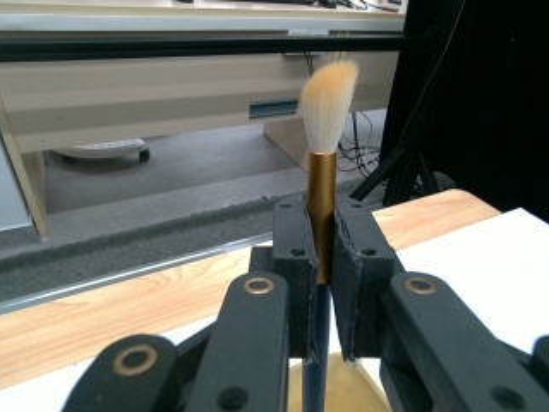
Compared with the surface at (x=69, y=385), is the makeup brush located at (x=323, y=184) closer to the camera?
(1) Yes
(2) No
(1)

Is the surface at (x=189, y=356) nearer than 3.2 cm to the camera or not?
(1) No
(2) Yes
(1)

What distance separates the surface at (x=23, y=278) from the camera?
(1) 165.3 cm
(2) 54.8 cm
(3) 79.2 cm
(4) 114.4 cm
(4)

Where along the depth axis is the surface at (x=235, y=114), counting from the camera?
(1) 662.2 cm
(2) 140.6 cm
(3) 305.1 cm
(2)

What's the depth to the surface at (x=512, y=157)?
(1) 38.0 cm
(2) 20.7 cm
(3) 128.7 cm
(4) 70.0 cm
(3)

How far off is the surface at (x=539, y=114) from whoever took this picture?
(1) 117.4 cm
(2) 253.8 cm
(1)

